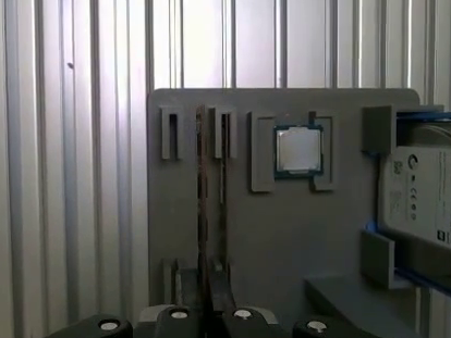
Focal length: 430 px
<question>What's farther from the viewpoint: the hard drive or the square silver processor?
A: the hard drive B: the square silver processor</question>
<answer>B: the square silver processor</answer>
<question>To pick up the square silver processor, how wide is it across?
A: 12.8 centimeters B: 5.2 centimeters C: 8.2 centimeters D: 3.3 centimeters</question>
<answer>D: 3.3 centimeters</answer>
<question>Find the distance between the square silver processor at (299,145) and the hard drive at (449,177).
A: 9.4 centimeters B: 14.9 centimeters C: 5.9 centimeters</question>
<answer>A: 9.4 centimeters</answer>
